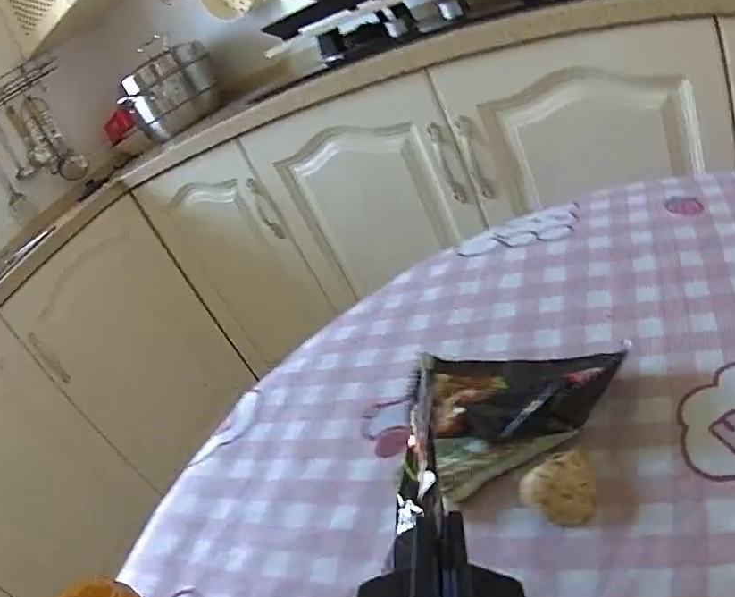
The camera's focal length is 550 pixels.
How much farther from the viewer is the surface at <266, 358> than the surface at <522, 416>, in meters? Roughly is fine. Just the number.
1.28
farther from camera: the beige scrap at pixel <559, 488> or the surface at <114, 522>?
surface at <114, 522>
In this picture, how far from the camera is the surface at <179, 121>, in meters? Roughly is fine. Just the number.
1.47
